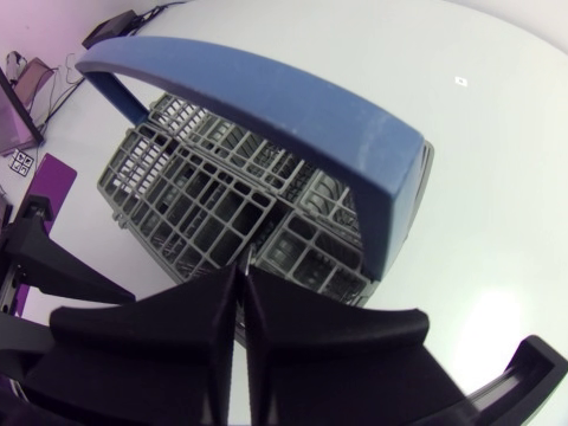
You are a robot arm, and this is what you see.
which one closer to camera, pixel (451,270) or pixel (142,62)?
Pixel (142,62)
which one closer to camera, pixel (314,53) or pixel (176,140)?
Pixel (176,140)
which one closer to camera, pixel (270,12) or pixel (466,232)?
Pixel (466,232)
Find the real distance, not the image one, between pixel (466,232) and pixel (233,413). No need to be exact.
About 29 cm
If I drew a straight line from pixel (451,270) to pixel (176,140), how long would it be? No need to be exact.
About 26 cm
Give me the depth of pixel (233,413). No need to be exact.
About 21 cm
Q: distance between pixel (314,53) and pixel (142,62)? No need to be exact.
About 35 cm
